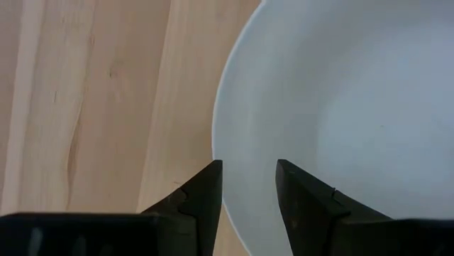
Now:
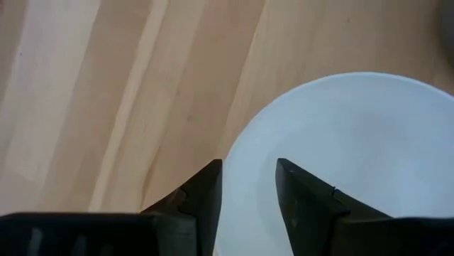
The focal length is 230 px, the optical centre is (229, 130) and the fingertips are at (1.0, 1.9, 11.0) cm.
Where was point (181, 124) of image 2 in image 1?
[104, 82]
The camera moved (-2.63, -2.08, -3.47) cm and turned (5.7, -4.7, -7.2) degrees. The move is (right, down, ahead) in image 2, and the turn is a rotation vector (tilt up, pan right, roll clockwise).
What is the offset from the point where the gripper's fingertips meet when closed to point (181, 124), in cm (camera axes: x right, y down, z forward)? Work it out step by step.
Match in image 1: (104, 82)
Lens distortion: small
Corrected for the turn = (104, 82) rotated by (-5.7, 4.7, 7.2) degrees = (135, 94)
Disparity in x = 135 - 181 = -46 px
Pixels from centre = 135 - 229 = -94 px
Depth = (focal length * move right - pixels from centre * move ahead) / disparity = (230 * (-2.63) - (-94) * (-3.47)) / (-46) = (-604.9 - 326.18) / (-46) = -931.08 / (-46) = 20.2 cm
Right of the camera = (x - centre x) * depth / focal length = (181 - 229) * 20.2 / 230 = -4.2 cm
Down from the camera = (y - centre y) * depth / focal length = (124 - 130) * 20.2 / 230 = -0.5 cm
From the fingertips = (right, down, depth) - fingertips = (-4.2, -0.5, 20.2) - (1.0, 1.9, 11.0) = (-5.2, -2.4, 9.2) cm
Between the fingers? no
